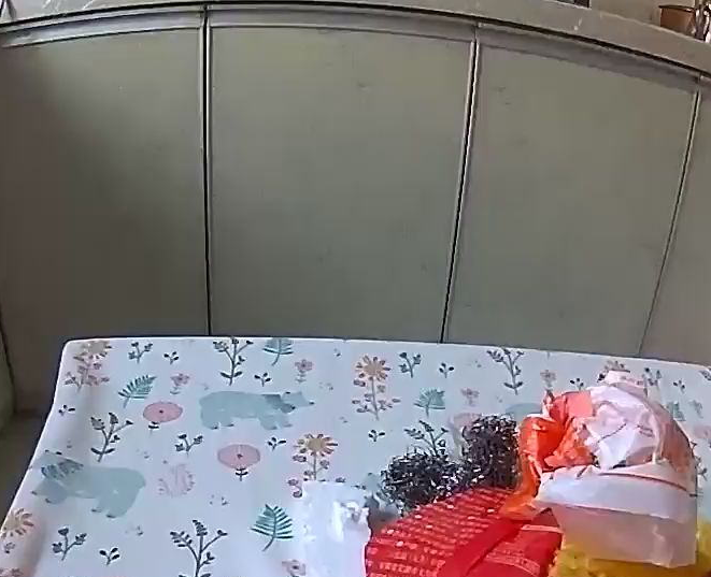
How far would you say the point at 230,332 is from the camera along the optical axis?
1.12 meters

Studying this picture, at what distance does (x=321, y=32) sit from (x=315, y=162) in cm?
20.8

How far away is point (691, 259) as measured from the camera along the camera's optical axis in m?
1.13

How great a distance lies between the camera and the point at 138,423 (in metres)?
0.36

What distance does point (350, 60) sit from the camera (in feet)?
3.19

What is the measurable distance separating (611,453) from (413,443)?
189 millimetres

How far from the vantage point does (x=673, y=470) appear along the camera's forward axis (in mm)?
173

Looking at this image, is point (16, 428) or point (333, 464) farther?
point (16, 428)

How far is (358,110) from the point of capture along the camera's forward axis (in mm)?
1003

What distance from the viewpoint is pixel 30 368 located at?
1109mm

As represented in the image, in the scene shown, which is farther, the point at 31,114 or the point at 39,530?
the point at 31,114

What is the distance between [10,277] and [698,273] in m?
1.23

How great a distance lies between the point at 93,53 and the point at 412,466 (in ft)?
2.89

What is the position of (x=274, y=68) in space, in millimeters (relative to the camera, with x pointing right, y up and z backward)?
(-114, 341, -967)

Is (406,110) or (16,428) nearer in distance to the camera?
(406,110)

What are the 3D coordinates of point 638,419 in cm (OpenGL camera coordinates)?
(8.5, -3.5, -18.3)

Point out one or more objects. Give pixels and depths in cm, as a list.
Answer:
- orange-white plastic bag [619, 471]: 17.6 cm
- flower-print table [166, 524]: 28.3 cm

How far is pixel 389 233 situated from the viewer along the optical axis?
1.08 metres
